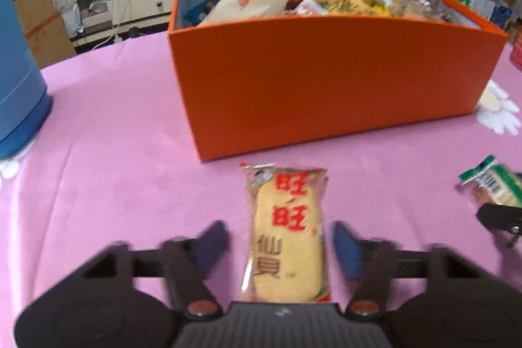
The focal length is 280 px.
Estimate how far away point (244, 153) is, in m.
0.210
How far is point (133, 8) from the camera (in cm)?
112.2
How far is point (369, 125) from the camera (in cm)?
22.4
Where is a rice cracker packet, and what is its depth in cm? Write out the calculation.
Position in the image: (287, 236)
Endpoints: (250, 233), (322, 233)
Size in pixels = 322 - 250 = 72 px
Physical size: about 3.8 cm
Depth = focal length * physical size / size in pixels = 280 * 3.8 / 72 = 14.8 cm
